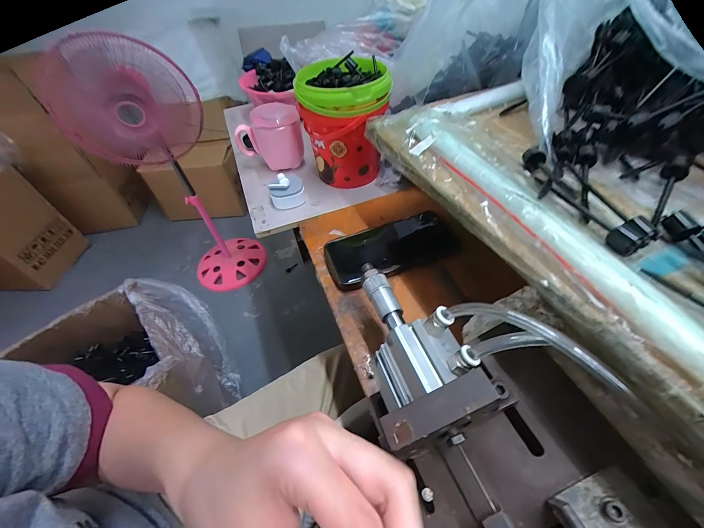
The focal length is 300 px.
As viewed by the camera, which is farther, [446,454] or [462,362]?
[446,454]

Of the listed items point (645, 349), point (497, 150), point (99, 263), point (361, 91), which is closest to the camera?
point (645, 349)

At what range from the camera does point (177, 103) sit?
2.945 ft

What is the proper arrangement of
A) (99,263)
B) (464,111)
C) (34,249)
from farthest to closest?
(99,263), (34,249), (464,111)

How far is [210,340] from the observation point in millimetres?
833

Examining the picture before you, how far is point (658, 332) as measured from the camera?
0.478ft

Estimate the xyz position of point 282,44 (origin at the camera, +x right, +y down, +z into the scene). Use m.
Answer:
(-0.112, -0.354, 0.487)

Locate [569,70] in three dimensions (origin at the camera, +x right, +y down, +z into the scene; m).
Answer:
(0.228, -0.202, 0.314)

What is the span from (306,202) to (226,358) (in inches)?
22.69

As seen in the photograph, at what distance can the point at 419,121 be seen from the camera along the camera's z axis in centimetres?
30.8

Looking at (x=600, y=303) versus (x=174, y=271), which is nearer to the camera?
(x=600, y=303)

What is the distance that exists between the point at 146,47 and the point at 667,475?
1103mm

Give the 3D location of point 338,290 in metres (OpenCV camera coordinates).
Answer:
(-0.015, 0.032, 0.362)

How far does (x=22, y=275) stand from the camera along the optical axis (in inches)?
51.36

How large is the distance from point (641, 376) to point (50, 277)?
194.5 cm

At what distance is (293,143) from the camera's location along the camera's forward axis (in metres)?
0.523

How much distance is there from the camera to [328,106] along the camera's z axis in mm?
396

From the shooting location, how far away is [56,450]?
0.668 ft

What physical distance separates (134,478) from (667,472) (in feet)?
1.254

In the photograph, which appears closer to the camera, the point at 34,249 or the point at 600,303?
the point at 600,303

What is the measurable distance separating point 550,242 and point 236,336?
3.797 feet

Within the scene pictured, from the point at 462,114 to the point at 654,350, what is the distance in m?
0.268

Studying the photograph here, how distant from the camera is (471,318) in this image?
0.208 metres
